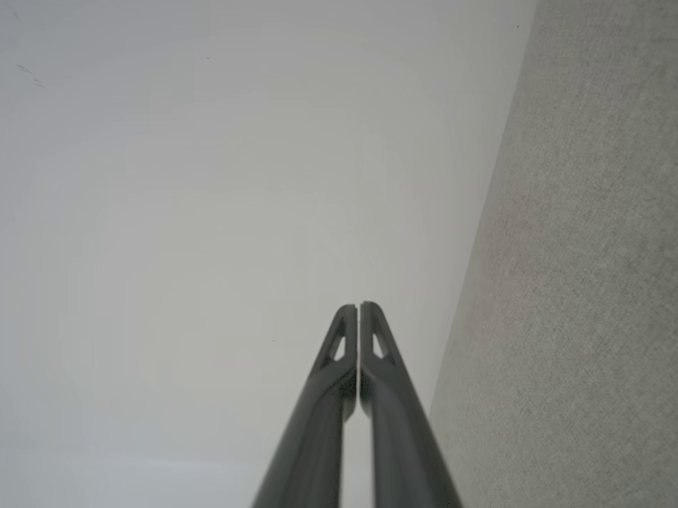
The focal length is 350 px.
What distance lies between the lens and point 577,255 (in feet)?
0.668

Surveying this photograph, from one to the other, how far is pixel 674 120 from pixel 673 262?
0.206ft

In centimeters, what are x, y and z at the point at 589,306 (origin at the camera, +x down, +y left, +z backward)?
(3.0, -14.3, -19.2)

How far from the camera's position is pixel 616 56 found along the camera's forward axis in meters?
0.179

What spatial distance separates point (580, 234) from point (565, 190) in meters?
0.035

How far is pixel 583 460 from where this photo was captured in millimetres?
193

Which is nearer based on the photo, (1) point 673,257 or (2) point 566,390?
(1) point 673,257

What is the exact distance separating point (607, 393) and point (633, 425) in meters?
0.020

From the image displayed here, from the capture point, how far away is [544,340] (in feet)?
0.772

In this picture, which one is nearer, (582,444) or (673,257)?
(673,257)

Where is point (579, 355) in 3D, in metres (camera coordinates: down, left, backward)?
(0.060, -0.142, -0.198)

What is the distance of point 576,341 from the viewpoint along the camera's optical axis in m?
0.201

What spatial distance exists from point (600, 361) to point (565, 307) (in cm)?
4.1

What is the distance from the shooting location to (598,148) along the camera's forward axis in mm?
189

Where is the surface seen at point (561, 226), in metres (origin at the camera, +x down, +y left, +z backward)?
(-0.018, -0.146, -0.221)

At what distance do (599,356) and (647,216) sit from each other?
7.9cm

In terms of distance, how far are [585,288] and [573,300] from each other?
0.041 feet

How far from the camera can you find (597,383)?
18.3cm

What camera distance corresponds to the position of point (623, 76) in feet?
0.568

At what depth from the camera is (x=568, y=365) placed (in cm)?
20.8
